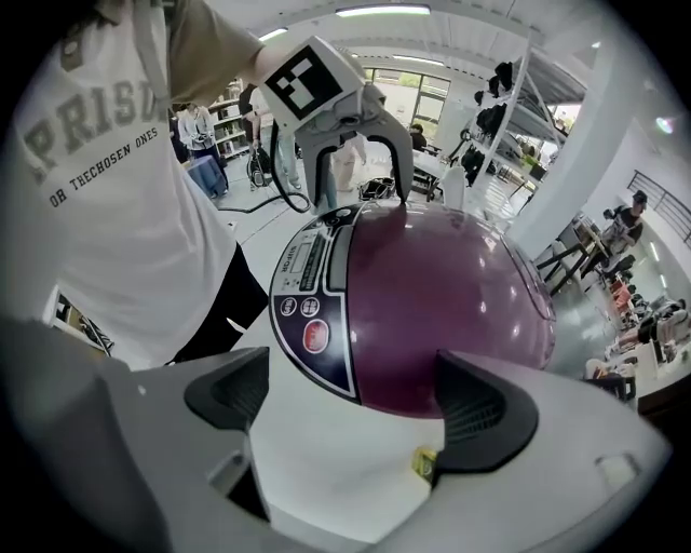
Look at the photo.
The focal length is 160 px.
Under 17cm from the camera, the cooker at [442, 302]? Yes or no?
yes

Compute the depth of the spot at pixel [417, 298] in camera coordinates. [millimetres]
112mm

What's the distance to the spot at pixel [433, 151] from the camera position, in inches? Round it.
78in

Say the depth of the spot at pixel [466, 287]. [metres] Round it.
0.11m

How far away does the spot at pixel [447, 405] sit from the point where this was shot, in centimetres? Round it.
6cm

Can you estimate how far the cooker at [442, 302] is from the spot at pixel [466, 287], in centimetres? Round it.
3cm

